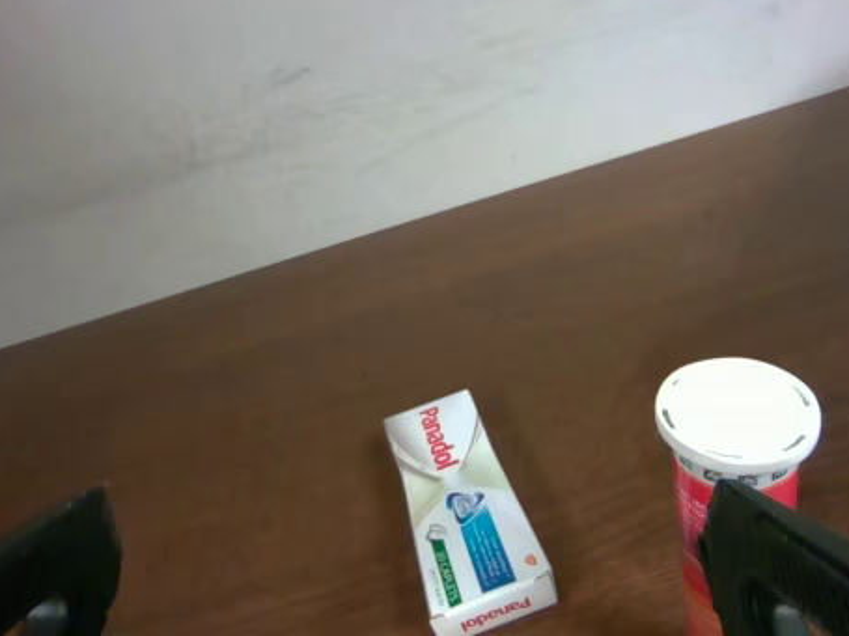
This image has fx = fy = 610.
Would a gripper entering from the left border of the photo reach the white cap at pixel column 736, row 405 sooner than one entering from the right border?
no
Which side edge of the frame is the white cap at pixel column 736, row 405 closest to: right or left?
right
